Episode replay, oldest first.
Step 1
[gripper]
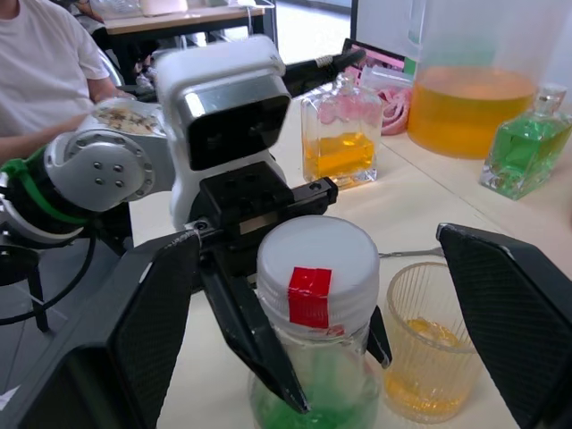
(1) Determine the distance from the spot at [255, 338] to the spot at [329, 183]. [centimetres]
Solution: About 8.5 cm.
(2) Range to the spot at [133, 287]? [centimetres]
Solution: About 6.5 cm.
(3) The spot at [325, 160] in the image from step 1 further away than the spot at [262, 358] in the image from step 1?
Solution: Yes.
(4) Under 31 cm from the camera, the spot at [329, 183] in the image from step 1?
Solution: Yes.
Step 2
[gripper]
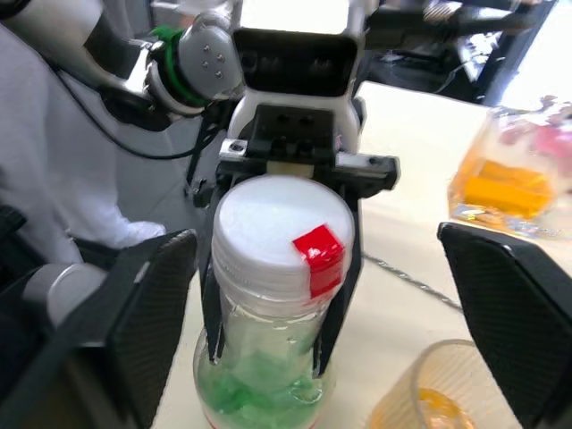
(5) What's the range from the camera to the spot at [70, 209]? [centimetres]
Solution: About 92.6 cm.
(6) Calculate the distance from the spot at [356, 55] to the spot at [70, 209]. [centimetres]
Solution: About 101.1 cm.
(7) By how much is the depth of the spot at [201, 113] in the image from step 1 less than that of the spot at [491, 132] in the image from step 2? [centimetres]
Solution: 23.6 cm.
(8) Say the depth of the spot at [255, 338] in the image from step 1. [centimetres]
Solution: About 11.8 cm.
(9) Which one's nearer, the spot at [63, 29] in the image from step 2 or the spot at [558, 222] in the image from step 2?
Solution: The spot at [63, 29] in the image from step 2.
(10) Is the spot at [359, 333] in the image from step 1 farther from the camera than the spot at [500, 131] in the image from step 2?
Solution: No.
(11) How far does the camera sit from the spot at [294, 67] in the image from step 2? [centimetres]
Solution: About 12.4 cm.
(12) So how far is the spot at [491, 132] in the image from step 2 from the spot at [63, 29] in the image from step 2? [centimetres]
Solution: About 39.1 cm.
